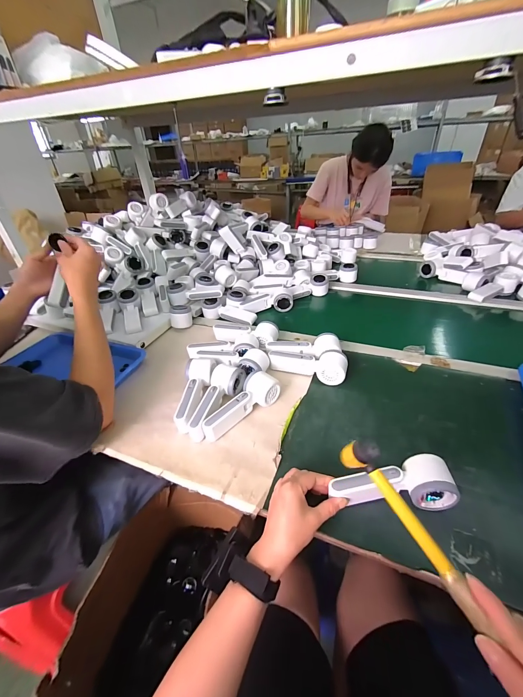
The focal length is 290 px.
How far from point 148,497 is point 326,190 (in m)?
1.698

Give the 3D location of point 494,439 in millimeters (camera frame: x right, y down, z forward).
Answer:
(387, 152, 478)

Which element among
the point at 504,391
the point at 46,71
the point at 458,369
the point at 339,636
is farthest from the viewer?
the point at 46,71

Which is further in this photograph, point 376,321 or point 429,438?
point 376,321

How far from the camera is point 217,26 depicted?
77.5 cm

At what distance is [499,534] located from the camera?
14.55 inches

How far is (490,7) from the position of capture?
39.6cm

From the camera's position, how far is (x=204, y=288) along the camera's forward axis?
2.936ft

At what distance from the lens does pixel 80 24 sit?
107.8cm

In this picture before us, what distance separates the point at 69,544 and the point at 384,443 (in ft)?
2.020

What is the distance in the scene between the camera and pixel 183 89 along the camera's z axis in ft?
2.118

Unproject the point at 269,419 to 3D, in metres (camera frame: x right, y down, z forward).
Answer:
(0.016, 0.133, 0.541)

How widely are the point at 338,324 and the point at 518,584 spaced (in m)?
1.742

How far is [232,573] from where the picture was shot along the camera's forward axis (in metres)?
0.344

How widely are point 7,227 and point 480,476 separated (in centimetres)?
142.2

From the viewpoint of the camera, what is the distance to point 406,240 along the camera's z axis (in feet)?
4.602

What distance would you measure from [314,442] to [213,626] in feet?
0.903

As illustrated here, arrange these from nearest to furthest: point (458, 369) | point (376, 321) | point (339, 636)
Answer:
1. point (339, 636)
2. point (458, 369)
3. point (376, 321)

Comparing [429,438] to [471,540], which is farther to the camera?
[429,438]

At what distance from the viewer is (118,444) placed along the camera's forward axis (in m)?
0.516

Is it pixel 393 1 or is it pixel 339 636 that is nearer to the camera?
pixel 339 636

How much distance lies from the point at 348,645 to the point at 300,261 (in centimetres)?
98.8

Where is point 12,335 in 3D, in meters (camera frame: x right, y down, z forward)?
(-0.583, -0.030, 0.675)
